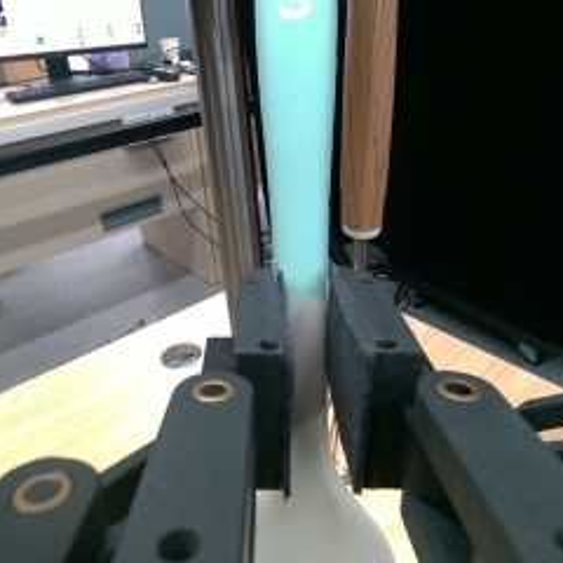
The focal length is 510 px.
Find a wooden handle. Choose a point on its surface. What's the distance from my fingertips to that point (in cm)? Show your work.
Where the fingertips would meet: at (298, 311), depth ≈ 11.2 cm
Wooden handle: at (369, 38), depth ≈ 16.5 cm
Forward = object depth - fingertip depth = 16.5 - 11.2 = 5.3 cm
Right of the fingertips ≈ 2.8 cm
Down from the fingertips ≈ -8.6 cm
Total distance = sqrt(forward^2 + right^2 + down^2) = sqrt(5.3^2 + 2.8^2 + (-8.6)^2) = 10.5 cm
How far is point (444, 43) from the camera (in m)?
1.165
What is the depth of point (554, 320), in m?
1.216
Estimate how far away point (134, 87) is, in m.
1.530
